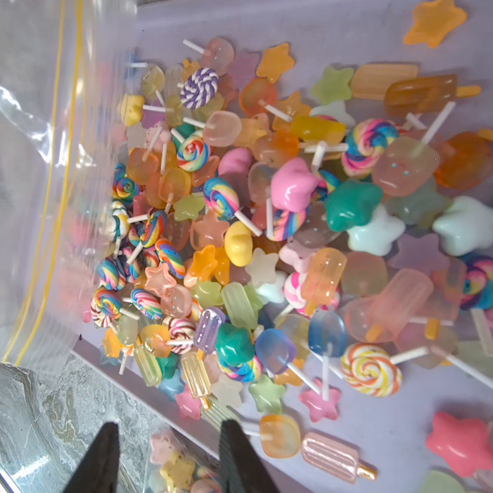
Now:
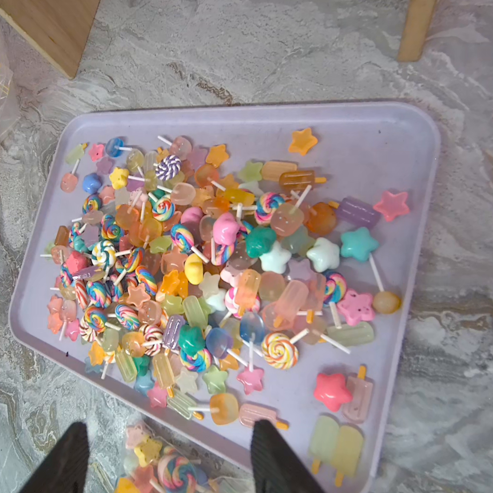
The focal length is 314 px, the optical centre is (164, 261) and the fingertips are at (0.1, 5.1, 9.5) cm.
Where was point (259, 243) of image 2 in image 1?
[351, 208]
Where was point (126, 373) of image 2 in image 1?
[148, 375]
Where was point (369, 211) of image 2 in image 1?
out of view
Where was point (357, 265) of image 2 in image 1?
out of view
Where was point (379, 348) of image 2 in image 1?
out of view
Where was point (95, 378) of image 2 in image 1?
[112, 373]
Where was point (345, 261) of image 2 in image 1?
out of view
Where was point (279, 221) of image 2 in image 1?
[390, 171]
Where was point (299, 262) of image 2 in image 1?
[418, 238]
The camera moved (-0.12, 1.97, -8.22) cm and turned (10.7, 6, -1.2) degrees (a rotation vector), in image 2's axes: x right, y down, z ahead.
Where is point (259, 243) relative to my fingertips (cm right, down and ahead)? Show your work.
Match in image 1: (351, 208)
Lens distortion: small
With the camera's turn undone = (351, 208) rotated by (-10.7, -6, 1.2) degrees = (307, 272)
Parallax in x = 307 − 259 = 48 px
Pixels from centre = 307 − 164 = 143 px
Depth = (focal length × move right − pixels from centre × move ahead) / parallax = (314 × (-0.12) − 143 × (-8.22)) / 48 = (-37.68 − (-1175.46)) / 48 = 1137.78 / 48 = 23.7 cm
Right of the camera = (x − centre x) × depth / focal length = (259 − 164) × 23.7 / 314 = 7.2 cm
Down from the camera = (y − centre y) × depth / focal length = (243 − 261) × 23.7 / 314 = -1.4 cm
From the fingertips = (right, down, depth) − fingertips = (7.2, -1.4, 23.7) − (0.1, 5.1, 9.5) = (7.1, -6.5, 14.2) cm
Between the fingers? no
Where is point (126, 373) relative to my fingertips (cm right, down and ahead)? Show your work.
Match in image 1: (148, 375)
Lens distortion: small
With the camera's turn undone = (148, 375) rotated by (-10.7, -6, 1.2) degrees = (108, 448)
Parallax in y = 448 − 373 = 75 px
Pixels from centre = 448 − 261 = 187 px
Depth = (focal length × move down − pixels from centre × move ahead) / parallax = (314 × 1.97 − 187 × (-8.22)) / 75 = (618.58 − (-1537.14)) / 75 = 2155.72 / 75 = 28.7 cm
Right of the camera ≈ -3.5 cm
Down from the camera ≈ 9.7 cm
From the fingertips = (right, down, depth) − fingertips = (-3.5, 9.7, 28.7) − (0.1, 5.1, 9.5) = (-3.6, 4.6, 19.2) cm
Between the fingers? no
